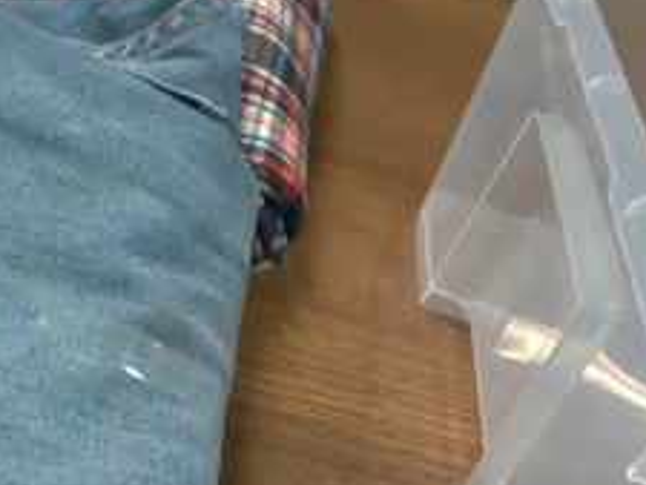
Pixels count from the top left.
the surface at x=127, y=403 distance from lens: 9.1 in.
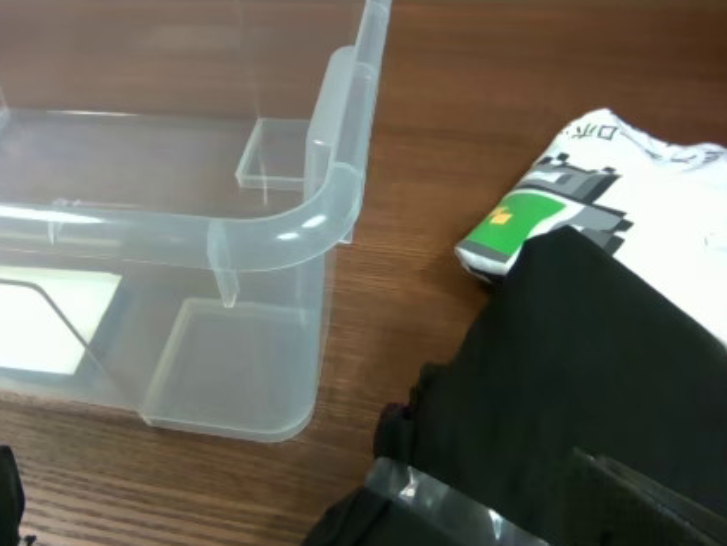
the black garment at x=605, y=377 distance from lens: 7.6 in.
